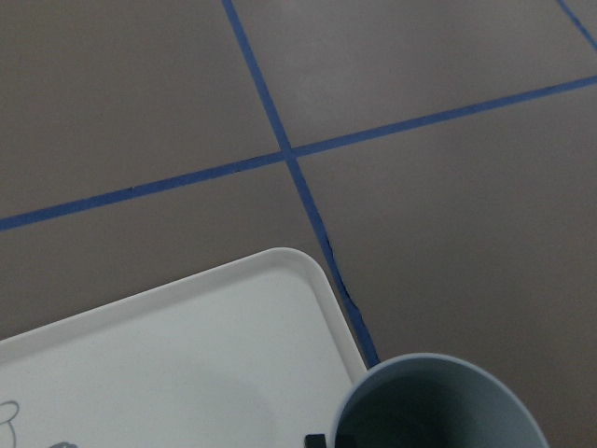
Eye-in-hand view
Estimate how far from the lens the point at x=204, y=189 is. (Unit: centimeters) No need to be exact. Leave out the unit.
35
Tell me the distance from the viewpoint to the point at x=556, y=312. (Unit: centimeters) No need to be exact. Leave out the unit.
36
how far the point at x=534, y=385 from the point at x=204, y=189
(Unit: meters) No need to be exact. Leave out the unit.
0.30
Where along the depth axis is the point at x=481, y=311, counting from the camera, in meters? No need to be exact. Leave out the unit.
0.35
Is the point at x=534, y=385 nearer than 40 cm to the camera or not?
yes
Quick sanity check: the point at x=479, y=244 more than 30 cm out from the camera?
yes
